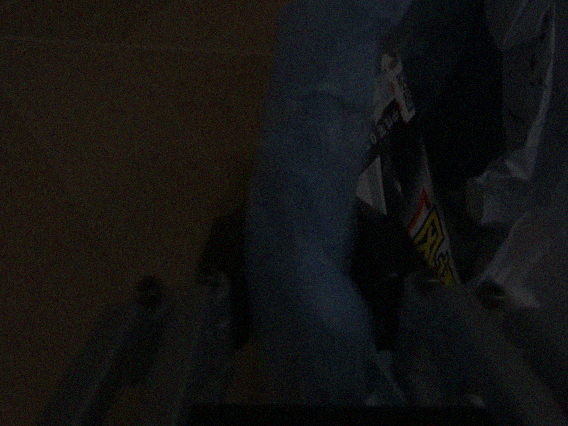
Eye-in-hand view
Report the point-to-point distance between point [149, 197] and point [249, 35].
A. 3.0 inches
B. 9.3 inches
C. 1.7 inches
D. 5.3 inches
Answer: B. 9.3 inches
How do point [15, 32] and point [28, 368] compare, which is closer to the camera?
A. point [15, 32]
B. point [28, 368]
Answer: B. point [28, 368]
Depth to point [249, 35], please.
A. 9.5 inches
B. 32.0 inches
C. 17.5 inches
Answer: C. 17.5 inches
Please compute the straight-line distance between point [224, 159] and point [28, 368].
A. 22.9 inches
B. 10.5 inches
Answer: B. 10.5 inches
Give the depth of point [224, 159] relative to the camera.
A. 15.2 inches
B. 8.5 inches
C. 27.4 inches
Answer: A. 15.2 inches
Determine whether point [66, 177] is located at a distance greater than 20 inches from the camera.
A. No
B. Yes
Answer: A. No
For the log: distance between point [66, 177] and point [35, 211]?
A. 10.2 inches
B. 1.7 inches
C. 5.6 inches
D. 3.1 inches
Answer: B. 1.7 inches
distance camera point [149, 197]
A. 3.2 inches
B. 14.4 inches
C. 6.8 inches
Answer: B. 14.4 inches
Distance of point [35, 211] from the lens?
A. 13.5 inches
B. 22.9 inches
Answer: A. 13.5 inches
